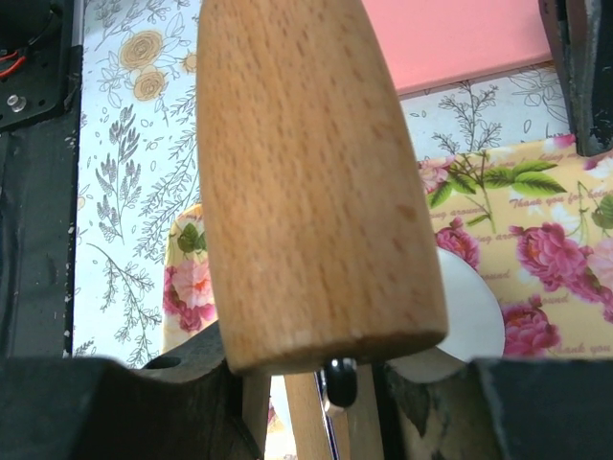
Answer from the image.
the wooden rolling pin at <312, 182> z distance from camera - 7.1 cm
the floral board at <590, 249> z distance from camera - 19.9 cm
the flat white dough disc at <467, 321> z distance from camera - 19.5 cm
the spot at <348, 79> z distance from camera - 7.8 cm
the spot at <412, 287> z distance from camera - 6.9 cm
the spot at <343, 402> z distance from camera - 6.8 cm
